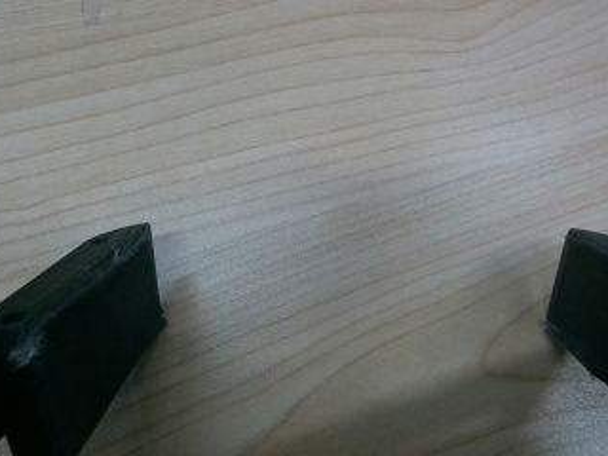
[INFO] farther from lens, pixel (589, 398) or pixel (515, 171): pixel (515, 171)
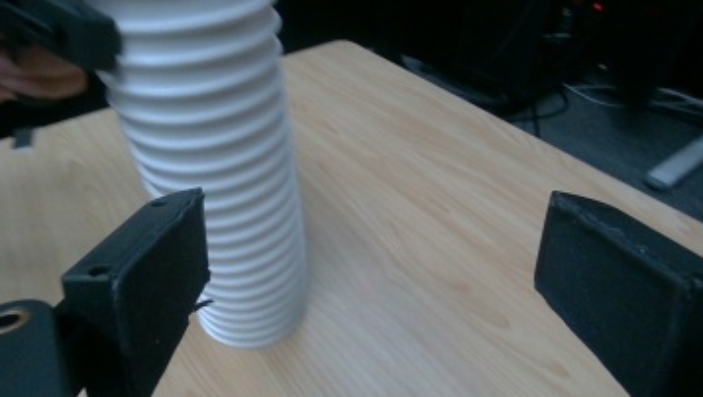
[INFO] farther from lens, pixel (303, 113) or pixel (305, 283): pixel (303, 113)
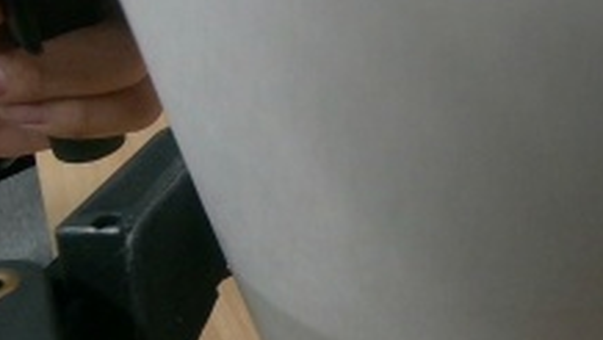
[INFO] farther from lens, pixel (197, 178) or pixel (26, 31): pixel (26, 31)
